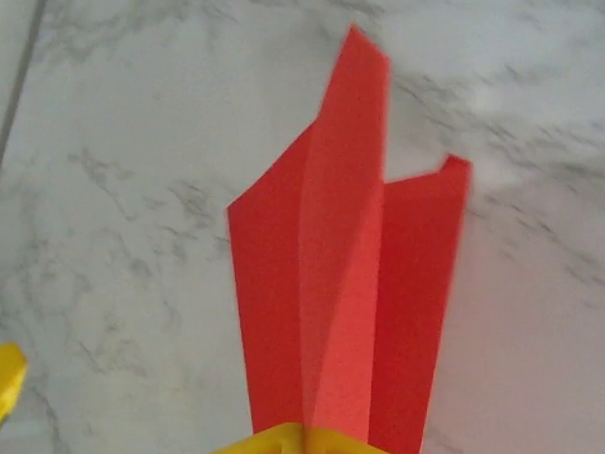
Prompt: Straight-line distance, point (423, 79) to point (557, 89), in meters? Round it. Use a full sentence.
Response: Taking depth into account, point (423, 79) and point (557, 89) are 0.05 meters apart.

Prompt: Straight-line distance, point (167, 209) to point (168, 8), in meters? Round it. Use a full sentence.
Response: Taking depth into account, point (167, 209) and point (168, 8) are 0.14 meters apart.

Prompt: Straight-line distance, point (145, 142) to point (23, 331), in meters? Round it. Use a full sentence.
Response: Taking depth into account, point (145, 142) and point (23, 331) are 0.19 meters apart.

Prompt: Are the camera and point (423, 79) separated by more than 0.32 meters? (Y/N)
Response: N

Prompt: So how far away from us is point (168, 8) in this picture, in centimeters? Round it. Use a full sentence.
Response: Measured from the camera, point (168, 8) is 33 centimeters away.

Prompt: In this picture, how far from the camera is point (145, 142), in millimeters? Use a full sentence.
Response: Relative to the camera, point (145, 142) sits at a depth of 316 millimeters.

